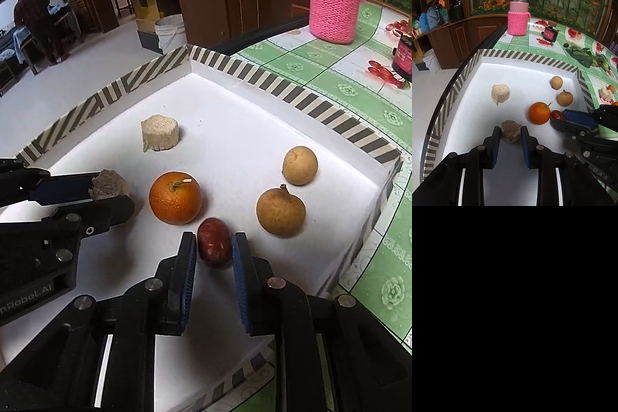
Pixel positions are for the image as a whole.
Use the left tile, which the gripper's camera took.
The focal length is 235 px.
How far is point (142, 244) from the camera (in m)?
0.138
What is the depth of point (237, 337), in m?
0.102
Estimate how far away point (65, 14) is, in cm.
221.2
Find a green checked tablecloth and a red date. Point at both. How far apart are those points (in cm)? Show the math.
Green checked tablecloth: at (407, 233), depth ≈ 11.9 cm
Red date: at (214, 246), depth ≈ 11.8 cm
Difference in the image plane ≈ 13.7 cm
Depth difference = 11.9 - 11.8 = 0.1 cm
Straight-line distance = √(difference in the image plane² + depth difference²) = √(13.7² + 0.1²) = 13.7 cm
